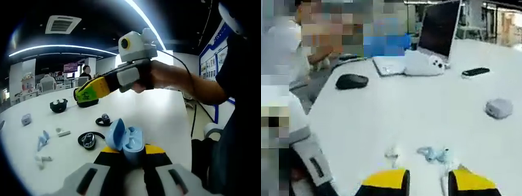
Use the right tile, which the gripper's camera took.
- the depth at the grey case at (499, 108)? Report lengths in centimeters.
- 29.2 cm.
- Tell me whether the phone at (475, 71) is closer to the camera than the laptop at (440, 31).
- Yes.
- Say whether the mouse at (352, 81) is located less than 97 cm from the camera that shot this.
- Yes.
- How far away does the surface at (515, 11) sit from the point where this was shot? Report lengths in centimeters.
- 385.3 cm.
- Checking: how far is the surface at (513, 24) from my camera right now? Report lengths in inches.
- 158.2 in.
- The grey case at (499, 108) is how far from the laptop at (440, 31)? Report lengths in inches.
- 18.2 in.
